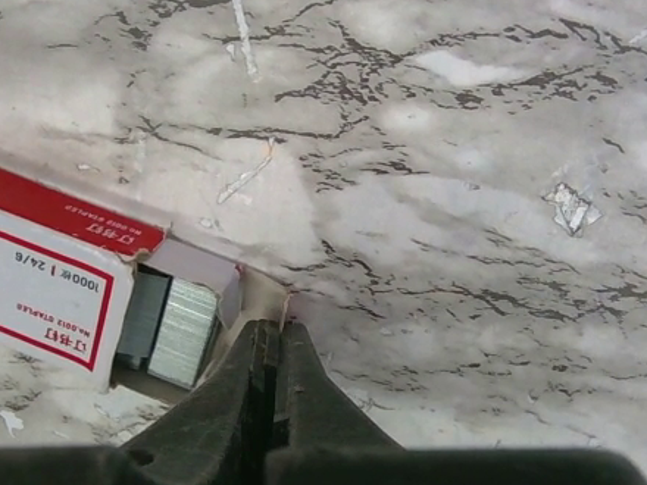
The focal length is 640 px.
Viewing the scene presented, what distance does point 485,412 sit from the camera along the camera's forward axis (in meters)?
0.157

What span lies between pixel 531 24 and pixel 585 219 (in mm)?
42

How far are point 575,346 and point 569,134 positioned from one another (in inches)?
1.95

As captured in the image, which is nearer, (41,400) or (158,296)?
(158,296)

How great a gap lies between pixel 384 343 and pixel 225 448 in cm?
8.2

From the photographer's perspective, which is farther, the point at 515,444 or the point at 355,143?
the point at 515,444

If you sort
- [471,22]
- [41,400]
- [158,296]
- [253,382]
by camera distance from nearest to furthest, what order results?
[253,382], [471,22], [158,296], [41,400]

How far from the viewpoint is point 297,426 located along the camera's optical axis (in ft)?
0.276

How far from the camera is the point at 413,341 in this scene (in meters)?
0.152

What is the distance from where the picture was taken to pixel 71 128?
5.62 inches

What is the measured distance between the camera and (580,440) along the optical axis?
0.157 metres

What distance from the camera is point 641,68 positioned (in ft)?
0.402

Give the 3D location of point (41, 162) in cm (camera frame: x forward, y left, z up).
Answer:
(14.7, 6.6, 1.9)

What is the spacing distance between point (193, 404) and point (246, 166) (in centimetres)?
6.3

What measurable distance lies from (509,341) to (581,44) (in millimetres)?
66

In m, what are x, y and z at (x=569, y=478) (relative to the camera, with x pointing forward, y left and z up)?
(0.033, -0.013, -0.012)

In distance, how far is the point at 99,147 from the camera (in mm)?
144

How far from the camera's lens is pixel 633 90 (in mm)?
124

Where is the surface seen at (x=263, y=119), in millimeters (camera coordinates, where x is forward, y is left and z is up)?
(136, 13, 26)

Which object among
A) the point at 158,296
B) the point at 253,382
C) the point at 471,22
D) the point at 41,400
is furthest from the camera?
the point at 41,400

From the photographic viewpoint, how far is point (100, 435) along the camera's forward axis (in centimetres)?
17.9

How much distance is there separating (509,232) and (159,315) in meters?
0.081
